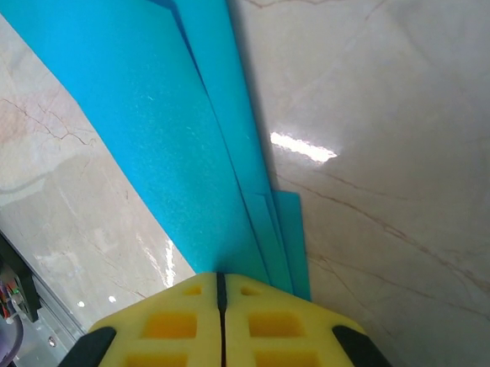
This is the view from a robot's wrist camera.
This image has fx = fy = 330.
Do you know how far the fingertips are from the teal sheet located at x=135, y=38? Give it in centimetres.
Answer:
The gap between the jaw tips and the teal sheet located at x=135, y=38 is about 6.9 centimeters.
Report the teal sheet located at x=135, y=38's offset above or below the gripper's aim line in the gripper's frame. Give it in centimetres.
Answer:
The up/down offset of the teal sheet located at x=135, y=38 from the tool axis, in the end effector's frame, is 6.6 centimeters up.
